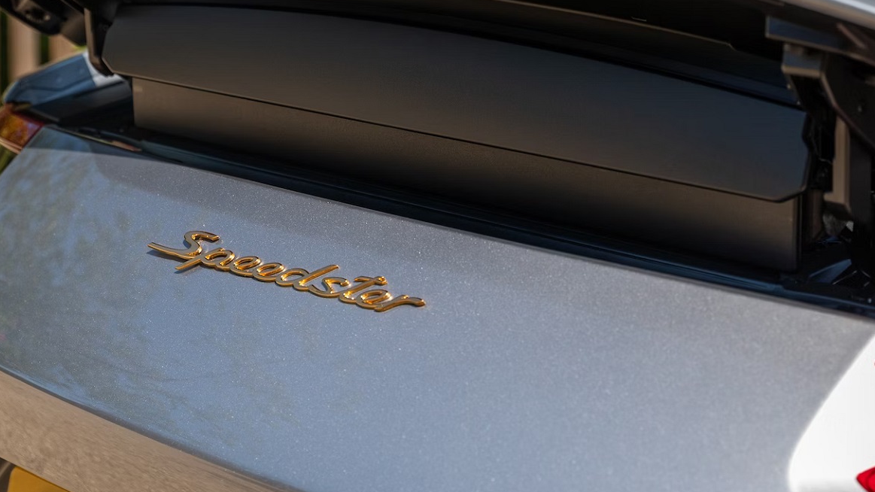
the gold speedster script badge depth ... 1.77 m
